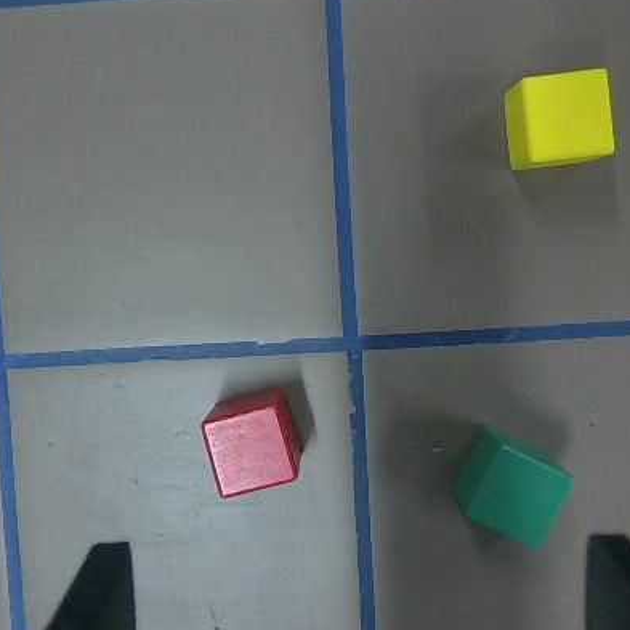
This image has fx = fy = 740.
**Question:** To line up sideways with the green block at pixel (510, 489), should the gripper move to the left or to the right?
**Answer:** right

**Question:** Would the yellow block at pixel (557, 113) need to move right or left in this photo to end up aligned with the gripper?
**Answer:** left

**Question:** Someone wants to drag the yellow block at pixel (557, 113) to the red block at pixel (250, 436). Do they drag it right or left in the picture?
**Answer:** left

